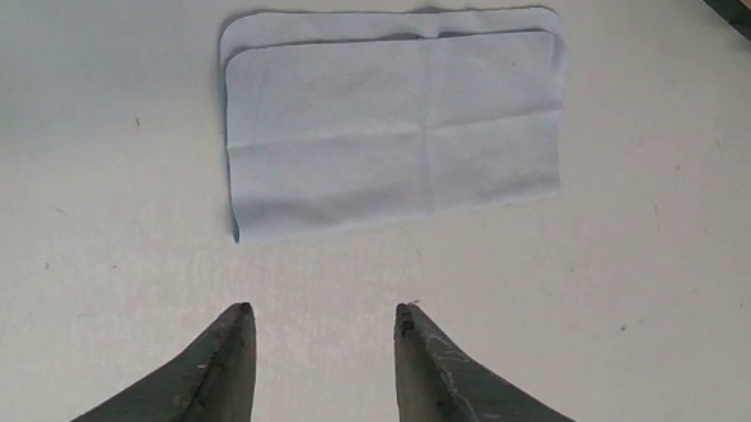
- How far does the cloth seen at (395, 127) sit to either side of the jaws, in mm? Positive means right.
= 25
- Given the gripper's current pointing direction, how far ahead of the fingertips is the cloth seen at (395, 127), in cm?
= 10
